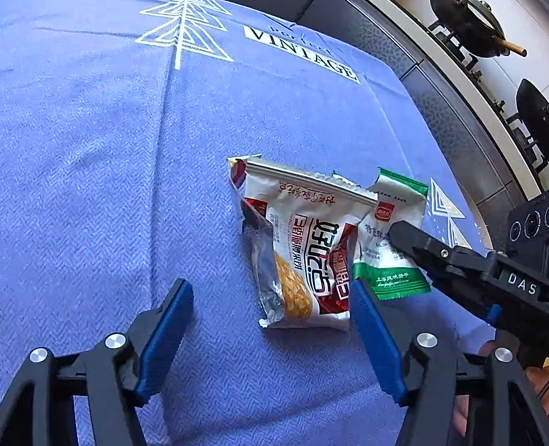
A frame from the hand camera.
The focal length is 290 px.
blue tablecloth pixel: (59,141)
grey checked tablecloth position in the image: can't see any grey checked tablecloth
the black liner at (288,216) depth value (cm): can't see any black liner
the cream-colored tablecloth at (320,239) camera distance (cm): no cream-colored tablecloth in this image
